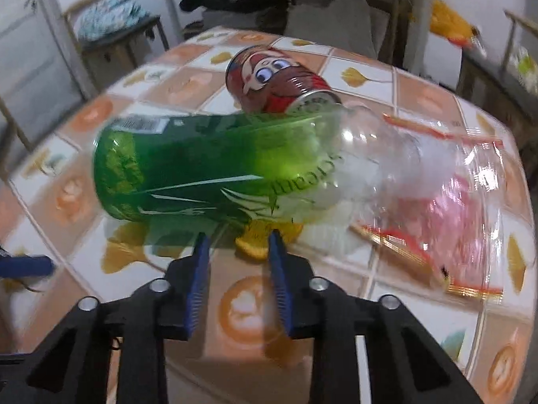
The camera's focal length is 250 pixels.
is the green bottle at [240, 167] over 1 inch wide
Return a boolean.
true
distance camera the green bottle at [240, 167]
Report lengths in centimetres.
It's 11.2 centimetres away.
